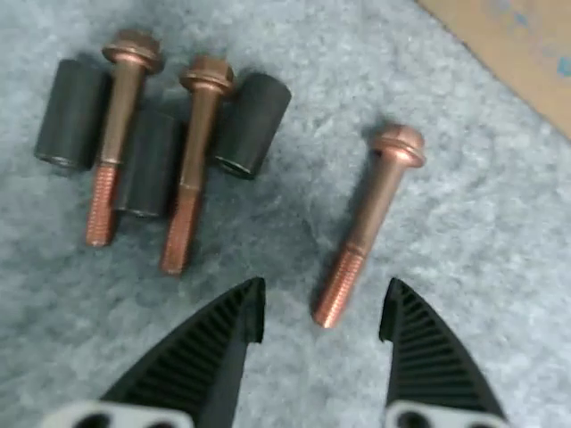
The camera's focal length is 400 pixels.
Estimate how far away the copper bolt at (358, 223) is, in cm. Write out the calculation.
True size ~ 6.1 cm
Edge pixels: (324, 287), (411, 128)
Size in pixels = sqrt((411 - 324)**2 + (287 - 128)**2) = 181 px
Depth = focal length * true size / size in pixels = 400 * 6.1 / 181 = 13.5 cm
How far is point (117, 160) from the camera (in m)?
0.133
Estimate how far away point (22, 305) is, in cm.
13.3
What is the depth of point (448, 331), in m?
0.098
